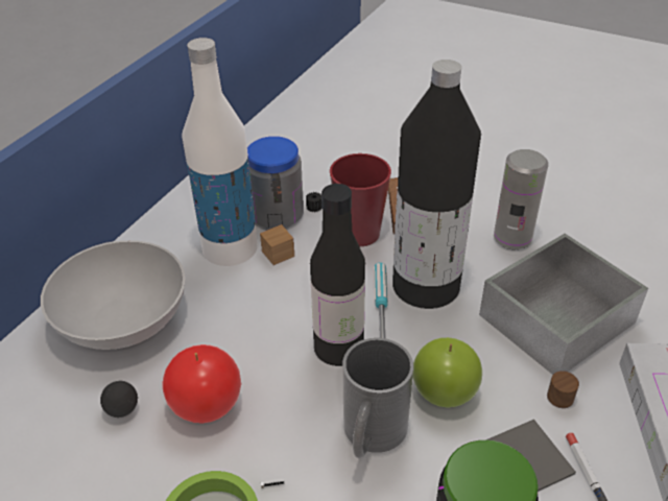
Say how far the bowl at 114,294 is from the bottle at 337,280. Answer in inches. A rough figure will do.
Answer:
13
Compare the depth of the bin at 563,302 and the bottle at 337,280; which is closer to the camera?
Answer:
bottle
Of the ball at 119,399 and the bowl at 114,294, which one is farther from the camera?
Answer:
bowl
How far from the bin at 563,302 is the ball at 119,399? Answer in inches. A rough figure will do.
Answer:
21
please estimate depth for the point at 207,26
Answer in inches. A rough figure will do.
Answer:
49
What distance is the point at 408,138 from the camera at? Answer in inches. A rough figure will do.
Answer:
31
